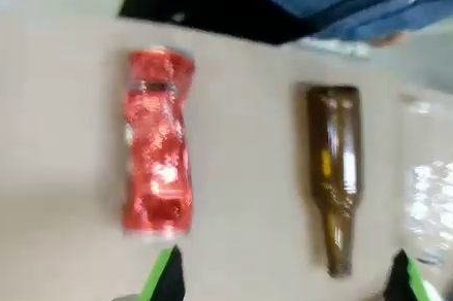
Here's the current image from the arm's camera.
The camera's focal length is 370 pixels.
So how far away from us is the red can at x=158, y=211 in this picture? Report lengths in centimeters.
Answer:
It's about 24.3 centimeters away.
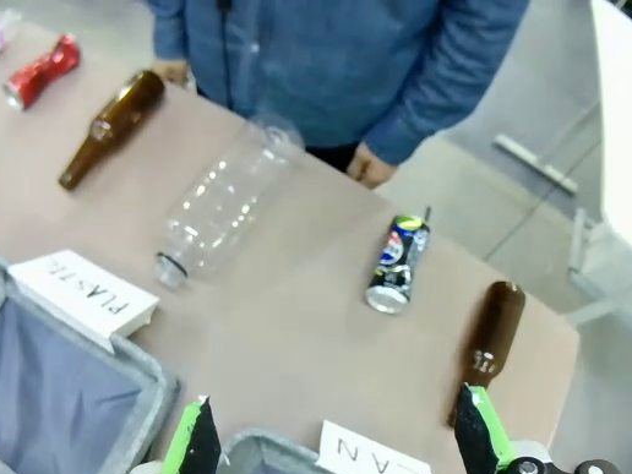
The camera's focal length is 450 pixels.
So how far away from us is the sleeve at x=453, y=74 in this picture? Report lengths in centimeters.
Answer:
It's about 46.8 centimeters away.
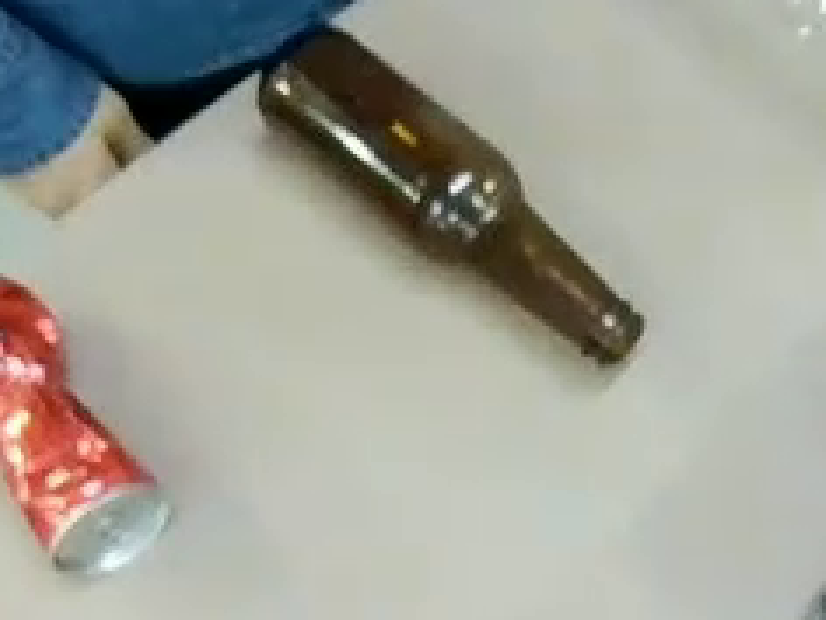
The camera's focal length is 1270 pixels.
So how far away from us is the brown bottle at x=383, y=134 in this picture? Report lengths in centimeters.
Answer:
It's about 49.6 centimeters away.
